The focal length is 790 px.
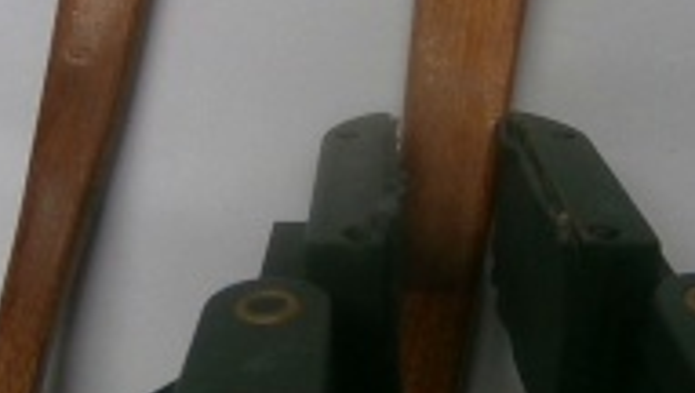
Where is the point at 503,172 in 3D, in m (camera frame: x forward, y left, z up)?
(0.089, -0.018, 0.003)

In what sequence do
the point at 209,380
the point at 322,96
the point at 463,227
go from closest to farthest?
the point at 209,380 < the point at 463,227 < the point at 322,96

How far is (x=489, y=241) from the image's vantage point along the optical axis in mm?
96

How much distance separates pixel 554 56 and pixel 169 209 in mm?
62

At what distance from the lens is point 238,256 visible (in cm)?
12.2

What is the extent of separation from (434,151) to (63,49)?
0.200 feet

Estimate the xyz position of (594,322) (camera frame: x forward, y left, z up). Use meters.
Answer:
(0.070, -0.022, -0.011)

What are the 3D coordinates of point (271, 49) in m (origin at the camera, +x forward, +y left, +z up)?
(0.119, 0.011, 0.022)

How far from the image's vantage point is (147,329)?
12.5 centimetres

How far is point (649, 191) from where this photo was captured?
10.9 cm

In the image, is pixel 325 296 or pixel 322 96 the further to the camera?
pixel 322 96

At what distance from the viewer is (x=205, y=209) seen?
4.82 inches

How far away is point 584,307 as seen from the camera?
0.070 m

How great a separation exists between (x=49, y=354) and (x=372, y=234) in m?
0.072

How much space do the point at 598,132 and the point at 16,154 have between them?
9.0cm

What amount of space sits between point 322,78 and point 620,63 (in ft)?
0.142

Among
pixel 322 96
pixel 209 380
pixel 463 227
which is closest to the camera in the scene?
pixel 209 380

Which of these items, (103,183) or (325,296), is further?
(103,183)

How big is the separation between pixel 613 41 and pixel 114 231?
0.080 meters

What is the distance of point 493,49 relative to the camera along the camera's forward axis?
0.109 meters

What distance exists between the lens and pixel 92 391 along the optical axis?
0.416 feet

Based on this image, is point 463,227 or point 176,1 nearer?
point 463,227

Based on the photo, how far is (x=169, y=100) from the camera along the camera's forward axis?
123mm
